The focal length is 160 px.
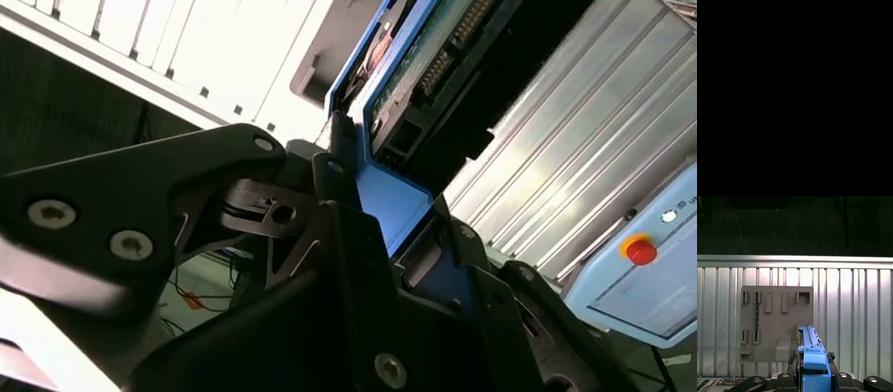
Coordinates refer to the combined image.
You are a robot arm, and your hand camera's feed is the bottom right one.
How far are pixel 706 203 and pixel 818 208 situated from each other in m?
0.903

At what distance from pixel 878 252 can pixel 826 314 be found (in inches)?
42.56

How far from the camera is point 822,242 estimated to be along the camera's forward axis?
4.238 feet

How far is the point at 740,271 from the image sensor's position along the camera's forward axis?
1.568 ft

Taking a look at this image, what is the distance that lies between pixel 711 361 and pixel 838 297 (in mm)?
413

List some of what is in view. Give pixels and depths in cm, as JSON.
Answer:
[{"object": "grey fixture plate", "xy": [776, 323], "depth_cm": 46.1}, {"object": "disk", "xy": [811, 350], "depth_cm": 13.7}]

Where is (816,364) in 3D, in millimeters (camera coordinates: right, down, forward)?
(16, 52, 117)

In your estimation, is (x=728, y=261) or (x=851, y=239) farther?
(x=851, y=239)

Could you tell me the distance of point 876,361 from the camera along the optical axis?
1.505 ft

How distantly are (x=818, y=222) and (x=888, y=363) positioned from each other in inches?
45.21

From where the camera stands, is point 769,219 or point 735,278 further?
point 769,219

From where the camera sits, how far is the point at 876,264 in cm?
46.9

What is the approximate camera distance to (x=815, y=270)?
47.4 centimetres

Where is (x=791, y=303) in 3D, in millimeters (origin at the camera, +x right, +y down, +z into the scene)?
(-11, 26, 461)

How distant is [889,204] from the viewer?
130.0cm

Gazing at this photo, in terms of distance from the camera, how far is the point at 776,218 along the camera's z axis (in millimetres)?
1306

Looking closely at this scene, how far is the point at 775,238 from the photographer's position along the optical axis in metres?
1.302

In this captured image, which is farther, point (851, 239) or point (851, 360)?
point (851, 239)
